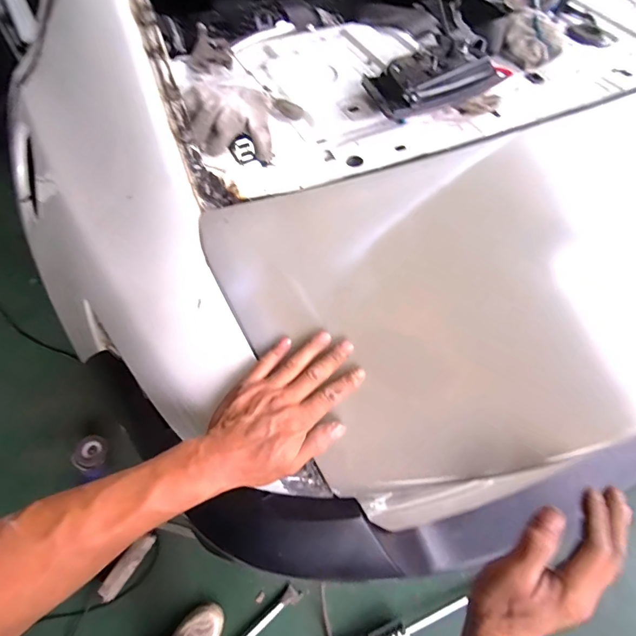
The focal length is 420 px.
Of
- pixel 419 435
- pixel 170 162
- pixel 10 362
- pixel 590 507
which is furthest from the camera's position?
pixel 10 362

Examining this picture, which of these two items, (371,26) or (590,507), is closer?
(590,507)

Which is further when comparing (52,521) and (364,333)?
(364,333)

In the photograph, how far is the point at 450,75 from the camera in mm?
598

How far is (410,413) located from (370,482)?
0.259 feet

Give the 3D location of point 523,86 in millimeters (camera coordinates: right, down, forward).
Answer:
(348, -392, 705)

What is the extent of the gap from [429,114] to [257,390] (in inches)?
18.73

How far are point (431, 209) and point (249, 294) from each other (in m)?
0.24

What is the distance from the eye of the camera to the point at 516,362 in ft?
1.41

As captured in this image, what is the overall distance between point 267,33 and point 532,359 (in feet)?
2.26

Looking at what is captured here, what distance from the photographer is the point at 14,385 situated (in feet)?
5.17

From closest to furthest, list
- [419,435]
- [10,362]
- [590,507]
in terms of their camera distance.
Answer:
[590,507] → [419,435] → [10,362]

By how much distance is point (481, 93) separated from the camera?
638 millimetres

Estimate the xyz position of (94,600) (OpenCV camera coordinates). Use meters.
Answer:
(-0.631, 0.798, 1.179)

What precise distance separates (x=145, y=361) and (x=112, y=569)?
1.00 m

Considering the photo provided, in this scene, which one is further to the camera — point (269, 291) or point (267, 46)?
point (267, 46)

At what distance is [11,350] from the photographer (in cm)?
163.8

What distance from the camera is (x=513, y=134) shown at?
57.4 centimetres

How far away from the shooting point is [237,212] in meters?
0.49

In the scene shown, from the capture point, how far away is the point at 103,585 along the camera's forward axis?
1.17 m

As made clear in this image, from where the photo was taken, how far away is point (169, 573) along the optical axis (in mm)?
1211

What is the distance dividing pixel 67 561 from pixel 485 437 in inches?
14.60

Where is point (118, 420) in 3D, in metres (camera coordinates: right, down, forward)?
(-0.731, 0.376, 1.528)
